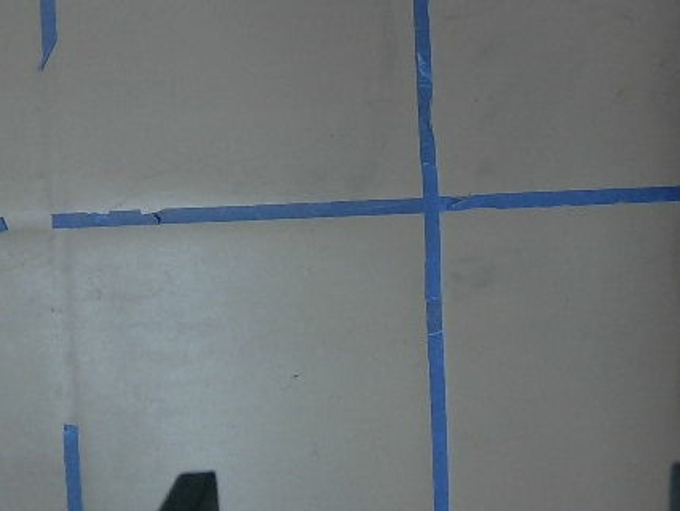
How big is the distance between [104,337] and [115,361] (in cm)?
1.7

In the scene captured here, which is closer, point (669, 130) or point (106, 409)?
point (669, 130)

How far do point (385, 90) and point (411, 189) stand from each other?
0.215ft

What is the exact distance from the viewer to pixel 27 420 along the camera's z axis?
0.514m

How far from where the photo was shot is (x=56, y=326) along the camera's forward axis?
0.505 meters

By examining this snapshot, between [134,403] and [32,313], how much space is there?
9.0 cm

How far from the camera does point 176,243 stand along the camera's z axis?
1.617ft

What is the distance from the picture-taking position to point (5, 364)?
51.1cm

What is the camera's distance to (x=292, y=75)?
0.475m

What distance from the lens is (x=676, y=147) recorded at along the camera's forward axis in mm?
459

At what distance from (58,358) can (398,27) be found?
1.020ft

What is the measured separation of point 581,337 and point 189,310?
257 millimetres

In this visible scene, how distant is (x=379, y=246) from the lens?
0.482 meters

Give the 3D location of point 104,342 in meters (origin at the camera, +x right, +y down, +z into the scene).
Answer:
(-0.155, 0.057, 0.504)

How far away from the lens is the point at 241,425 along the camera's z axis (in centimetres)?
50.2

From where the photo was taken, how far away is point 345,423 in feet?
1.626

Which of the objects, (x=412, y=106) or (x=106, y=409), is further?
(x=106, y=409)

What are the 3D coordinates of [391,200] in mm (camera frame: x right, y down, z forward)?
(34, -36, 478)

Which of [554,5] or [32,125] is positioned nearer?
[554,5]

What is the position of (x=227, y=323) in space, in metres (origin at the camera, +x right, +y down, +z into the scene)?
(-0.073, 0.044, 0.495)

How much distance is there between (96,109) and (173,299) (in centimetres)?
13.3
